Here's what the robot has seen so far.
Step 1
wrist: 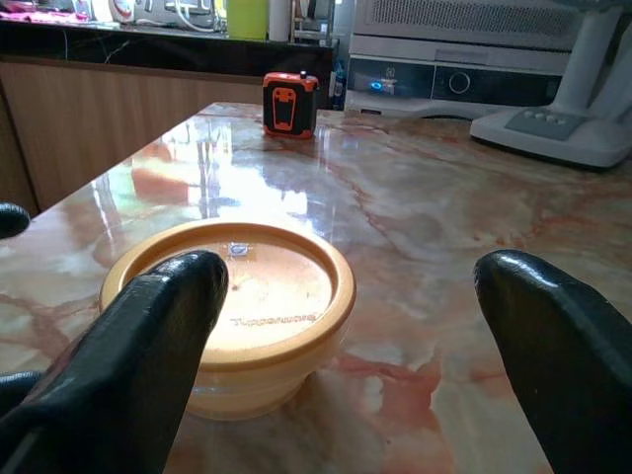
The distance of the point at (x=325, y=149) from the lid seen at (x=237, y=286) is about 43 cm.
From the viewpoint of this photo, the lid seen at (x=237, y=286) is 21 cm away.
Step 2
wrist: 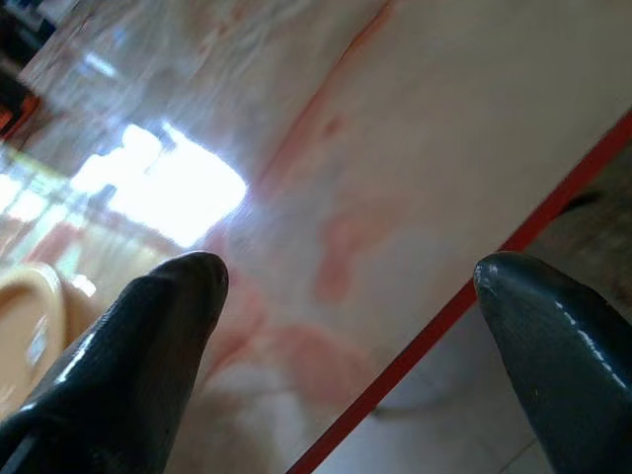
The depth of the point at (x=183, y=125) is 28 cm.
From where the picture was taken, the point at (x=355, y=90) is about 20 cm away.
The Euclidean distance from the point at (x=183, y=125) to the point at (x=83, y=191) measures 11 cm.
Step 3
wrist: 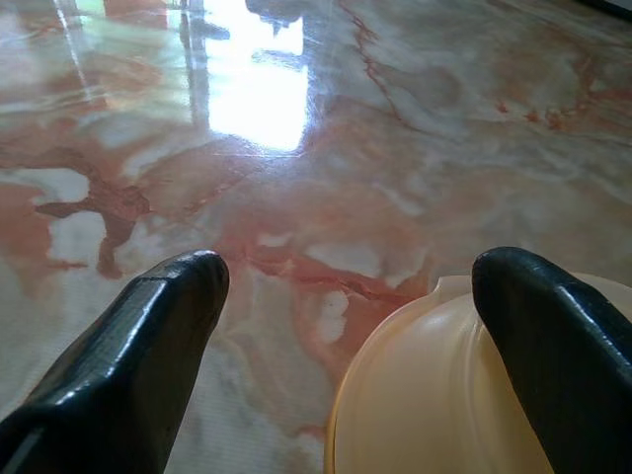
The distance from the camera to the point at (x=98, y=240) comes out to 17 cm.
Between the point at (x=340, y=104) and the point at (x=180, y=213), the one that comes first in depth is the point at (x=180, y=213).
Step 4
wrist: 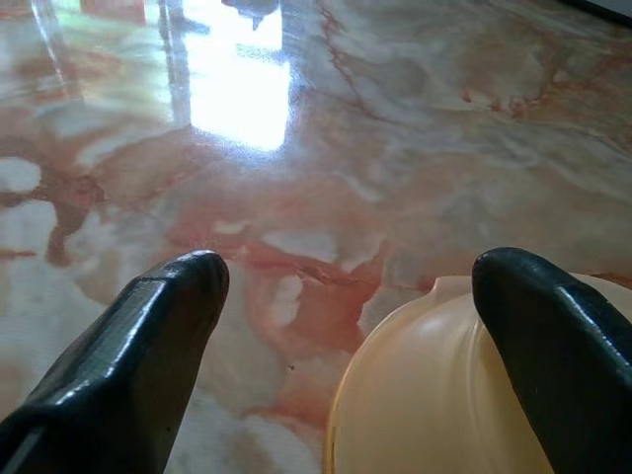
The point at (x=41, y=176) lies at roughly 18 cm from the camera.
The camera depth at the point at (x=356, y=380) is 14 cm.
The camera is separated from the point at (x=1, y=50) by 24 cm.
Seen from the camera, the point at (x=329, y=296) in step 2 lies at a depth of 16 cm.
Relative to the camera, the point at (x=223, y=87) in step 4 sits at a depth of 26 cm.
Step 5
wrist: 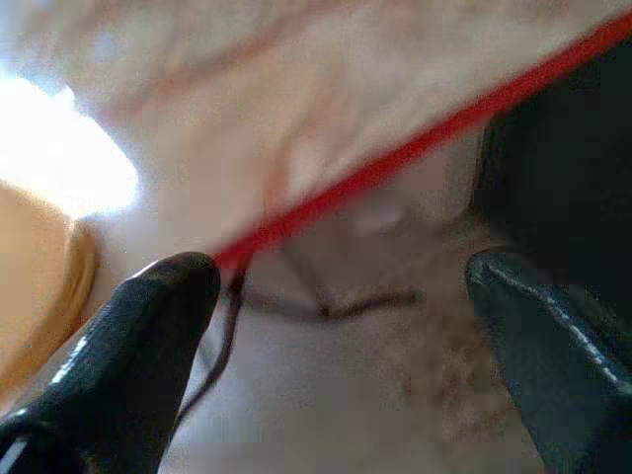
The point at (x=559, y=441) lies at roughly 7 cm from the camera.
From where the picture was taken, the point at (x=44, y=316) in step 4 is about 14 cm away.
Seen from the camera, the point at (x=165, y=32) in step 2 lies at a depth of 39 cm.
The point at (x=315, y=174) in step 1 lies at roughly 51 cm from the camera.
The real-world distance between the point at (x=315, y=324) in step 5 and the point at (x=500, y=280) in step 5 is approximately 84 cm.
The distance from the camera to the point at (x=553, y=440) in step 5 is 7 cm.
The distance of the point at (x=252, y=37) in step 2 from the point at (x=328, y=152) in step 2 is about 15 cm.
